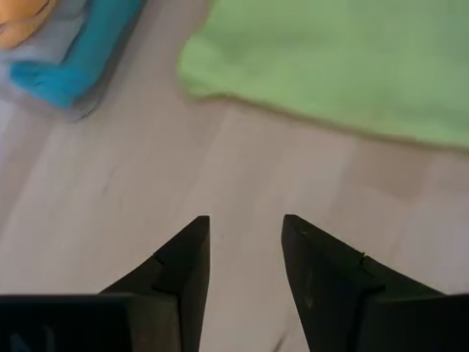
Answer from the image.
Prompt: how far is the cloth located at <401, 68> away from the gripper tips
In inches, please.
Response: 7.3 inches

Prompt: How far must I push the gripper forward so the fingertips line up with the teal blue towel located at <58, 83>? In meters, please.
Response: 0.152 meters

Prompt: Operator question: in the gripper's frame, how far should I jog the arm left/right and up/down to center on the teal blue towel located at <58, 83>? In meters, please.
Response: left: 0.130 meters and up: 0.042 meters

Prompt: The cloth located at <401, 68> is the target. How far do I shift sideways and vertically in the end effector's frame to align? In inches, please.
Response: right: 4.6 inches and up: 2.1 inches

